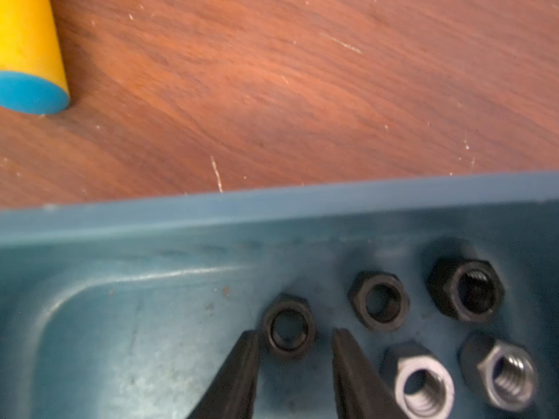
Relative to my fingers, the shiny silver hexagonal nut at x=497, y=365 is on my right.
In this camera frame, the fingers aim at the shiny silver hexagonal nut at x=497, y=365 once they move down.
